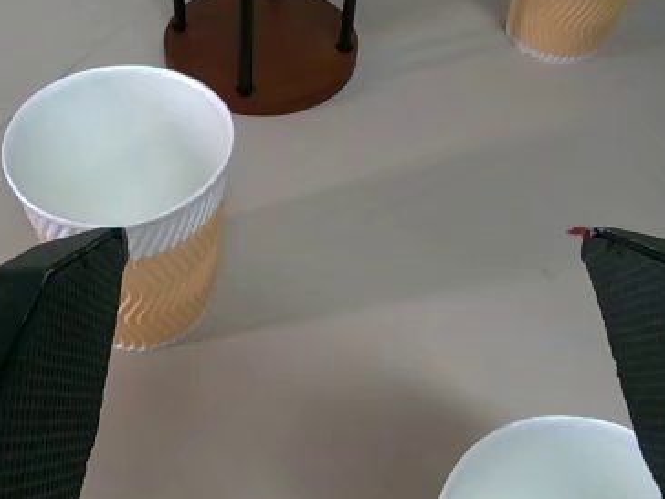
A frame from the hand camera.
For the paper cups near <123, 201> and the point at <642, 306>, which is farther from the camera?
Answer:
the paper cups near <123, 201>
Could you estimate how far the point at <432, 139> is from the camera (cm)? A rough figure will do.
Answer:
36 cm
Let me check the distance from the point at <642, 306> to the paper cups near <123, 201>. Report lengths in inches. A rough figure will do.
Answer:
8 in
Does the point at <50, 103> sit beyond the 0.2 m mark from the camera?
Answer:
yes
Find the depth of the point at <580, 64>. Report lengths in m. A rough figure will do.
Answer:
0.40 m
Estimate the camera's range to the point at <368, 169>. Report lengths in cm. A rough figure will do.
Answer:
34 cm
